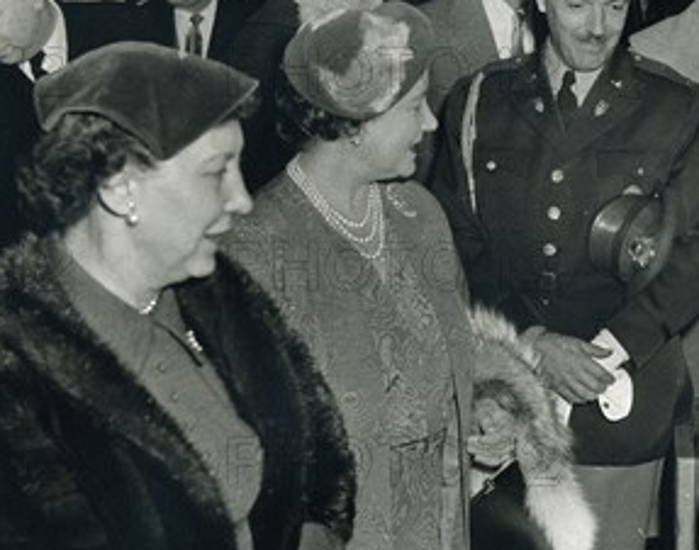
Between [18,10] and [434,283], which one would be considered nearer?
[434,283]

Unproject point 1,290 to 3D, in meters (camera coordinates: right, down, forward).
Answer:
(-0.38, 0.02, 1.74)

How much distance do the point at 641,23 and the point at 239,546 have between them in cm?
391

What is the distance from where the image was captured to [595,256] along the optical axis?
292cm

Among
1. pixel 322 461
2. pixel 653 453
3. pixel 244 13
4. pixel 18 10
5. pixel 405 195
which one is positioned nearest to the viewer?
pixel 322 461

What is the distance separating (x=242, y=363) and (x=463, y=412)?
0.51m

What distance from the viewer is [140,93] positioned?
179 cm

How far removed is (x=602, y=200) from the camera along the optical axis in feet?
9.54

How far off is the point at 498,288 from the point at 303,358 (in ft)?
3.39

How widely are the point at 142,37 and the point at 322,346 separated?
2.53 meters

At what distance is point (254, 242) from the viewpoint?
2252mm

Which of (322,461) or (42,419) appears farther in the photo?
(322,461)

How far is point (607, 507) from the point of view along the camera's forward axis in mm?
2946

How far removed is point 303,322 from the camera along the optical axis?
2206 mm

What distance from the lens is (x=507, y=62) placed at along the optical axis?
308cm

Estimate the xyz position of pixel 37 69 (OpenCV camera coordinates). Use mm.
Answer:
(-756, -502, 3846)

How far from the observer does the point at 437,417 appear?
2.28 meters

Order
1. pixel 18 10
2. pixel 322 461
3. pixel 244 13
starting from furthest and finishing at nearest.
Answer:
1. pixel 244 13
2. pixel 18 10
3. pixel 322 461

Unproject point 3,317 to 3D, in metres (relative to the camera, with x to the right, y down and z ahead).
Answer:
(-0.37, 0.05, 1.72)

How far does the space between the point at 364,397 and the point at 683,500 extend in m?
1.04

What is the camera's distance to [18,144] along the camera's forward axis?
3.56m

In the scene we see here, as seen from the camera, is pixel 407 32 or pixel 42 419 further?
pixel 407 32
